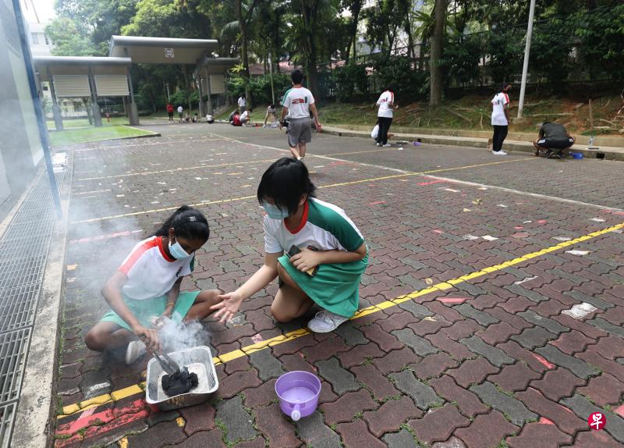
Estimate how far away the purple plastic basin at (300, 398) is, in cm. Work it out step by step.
Endpoints: (297, 370), (297, 421)
True size ≈ 27.7 cm
Size in pixels = 421 − 370 = 51 px
Focal length ≈ 420 px
Distance from the camera = focal length × true size ÷ size in pixels = 420 × 27.7 ÷ 51 = 228.1 cm
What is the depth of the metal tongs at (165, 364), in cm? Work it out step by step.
Endpoints: (154, 353), (177, 373)
True size ≈ 16.9 cm
Size in pixels = √((177 − 154)² + (373 − 353)²) = 30 px
Distance from the camera = focal length × true size ÷ size in pixels = 420 × 16.9 ÷ 30 = 236.6 cm
